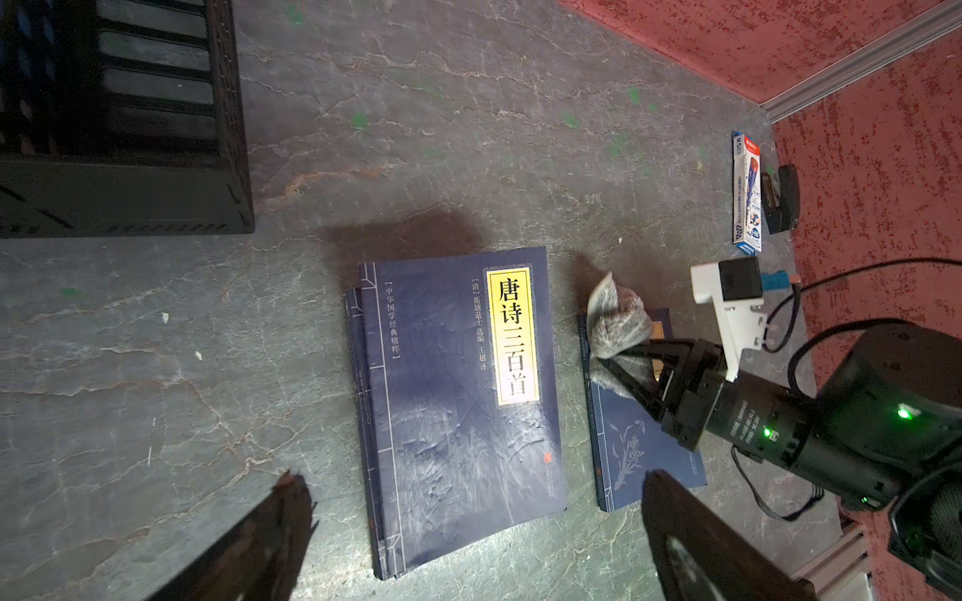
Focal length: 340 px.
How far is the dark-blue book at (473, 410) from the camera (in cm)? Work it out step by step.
True size: about 12.9 cm
Endpoints: (372, 419), (557, 403)
Size in pixels = sqrt((557 - 372)^2 + (419 - 403)^2) = 186 px
Depth = focal length * true size / size in pixels = 340 * 12.9 / 186 = 23.6 cm
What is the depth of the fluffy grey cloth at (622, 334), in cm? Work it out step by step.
True size: about 5.9 cm
Endpoints: (589, 337), (652, 332)
Size in pixels = sqrt((652 - 589)^2 + (337 - 332)^2) = 63 px
Depth = focal length * true size / size in pixels = 340 * 5.9 / 63 = 31.8 cm
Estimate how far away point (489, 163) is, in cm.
34.0
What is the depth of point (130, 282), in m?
0.207
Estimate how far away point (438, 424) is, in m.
0.228
